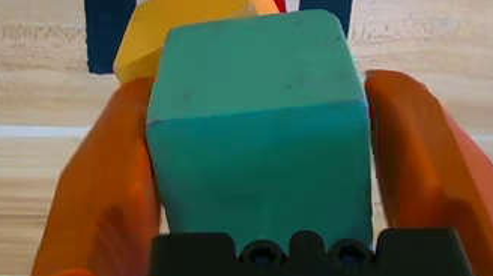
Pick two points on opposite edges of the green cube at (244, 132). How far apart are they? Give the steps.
Real size: about 4.1 cm
Opposite edges: (147, 137), (368, 126)
Size in the image = sqrt((368 - 147)^2 + (137 - 126)^2) = 221 px
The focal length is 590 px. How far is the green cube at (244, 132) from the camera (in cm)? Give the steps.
Depth = focal length * real size / size in the image = 590 * 4.1 / 221 = 10.9 cm
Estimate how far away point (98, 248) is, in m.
0.091
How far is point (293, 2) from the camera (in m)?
0.224
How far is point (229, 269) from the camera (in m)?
0.076
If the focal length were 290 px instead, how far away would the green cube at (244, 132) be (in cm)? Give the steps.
Depth = focal length * real size / size in the image = 290 * 4.1 / 221 = 5.4 cm
